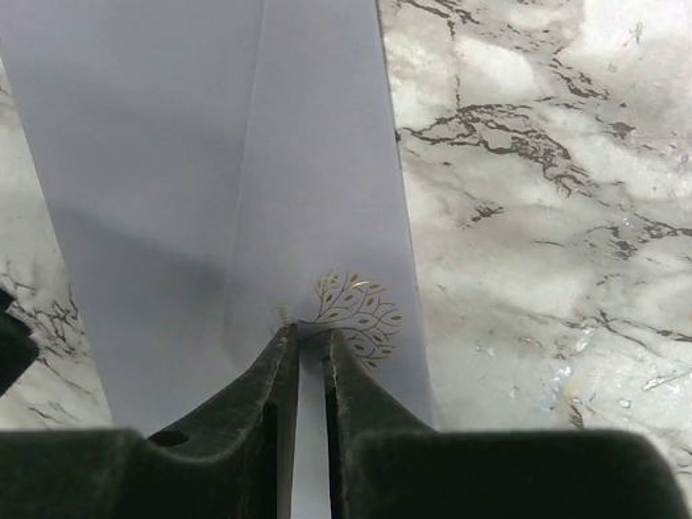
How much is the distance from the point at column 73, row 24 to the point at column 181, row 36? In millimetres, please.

34mm

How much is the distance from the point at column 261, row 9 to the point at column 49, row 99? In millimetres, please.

71mm

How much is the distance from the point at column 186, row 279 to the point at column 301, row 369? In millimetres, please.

44mm

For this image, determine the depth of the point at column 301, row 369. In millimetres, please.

155mm

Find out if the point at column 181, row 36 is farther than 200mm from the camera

no

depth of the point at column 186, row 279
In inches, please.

6.2in

